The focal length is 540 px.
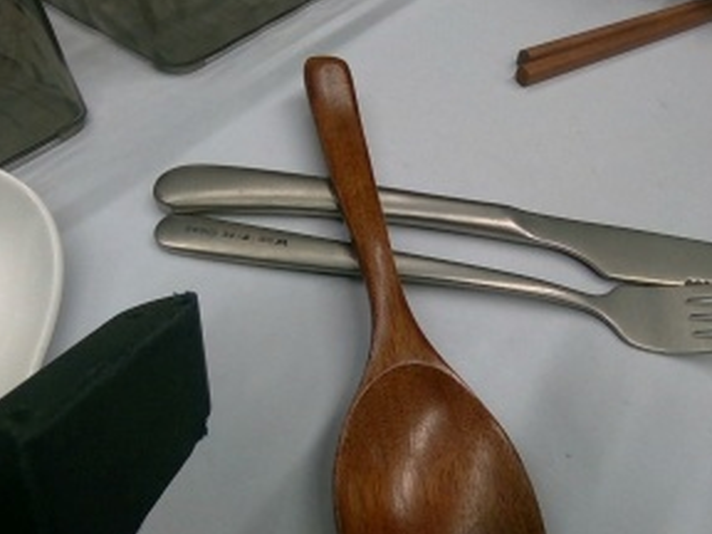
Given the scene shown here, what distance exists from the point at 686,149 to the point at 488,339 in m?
0.127

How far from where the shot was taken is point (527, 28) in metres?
0.244

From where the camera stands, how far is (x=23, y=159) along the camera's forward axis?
178 millimetres

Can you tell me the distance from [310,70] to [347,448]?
130 mm

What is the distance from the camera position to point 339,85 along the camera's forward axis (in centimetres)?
18.4

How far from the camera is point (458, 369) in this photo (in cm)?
13.8

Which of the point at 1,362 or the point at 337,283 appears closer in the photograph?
the point at 1,362

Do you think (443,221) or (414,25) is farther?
(414,25)

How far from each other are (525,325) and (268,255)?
0.075 metres

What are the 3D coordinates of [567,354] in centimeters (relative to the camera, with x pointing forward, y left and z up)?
(14.2, -5.8, -2.4)

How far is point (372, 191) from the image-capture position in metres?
0.158

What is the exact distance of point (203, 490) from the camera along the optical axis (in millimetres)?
120

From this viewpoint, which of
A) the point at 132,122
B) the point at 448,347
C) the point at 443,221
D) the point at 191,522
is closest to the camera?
the point at 191,522

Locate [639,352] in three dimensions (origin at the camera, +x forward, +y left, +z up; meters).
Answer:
(0.142, -0.080, -0.024)

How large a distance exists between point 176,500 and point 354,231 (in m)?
0.077

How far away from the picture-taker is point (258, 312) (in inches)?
5.81

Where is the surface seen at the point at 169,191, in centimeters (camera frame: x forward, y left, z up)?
(16.7, 5.4, 2.2)

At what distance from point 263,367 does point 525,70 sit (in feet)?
0.520

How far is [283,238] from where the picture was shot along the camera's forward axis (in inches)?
6.21

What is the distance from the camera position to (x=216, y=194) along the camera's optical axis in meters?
0.167

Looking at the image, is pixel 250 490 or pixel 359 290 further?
pixel 359 290

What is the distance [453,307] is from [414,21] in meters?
0.153

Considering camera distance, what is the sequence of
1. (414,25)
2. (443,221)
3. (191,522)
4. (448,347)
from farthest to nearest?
1. (414,25)
2. (443,221)
3. (448,347)
4. (191,522)
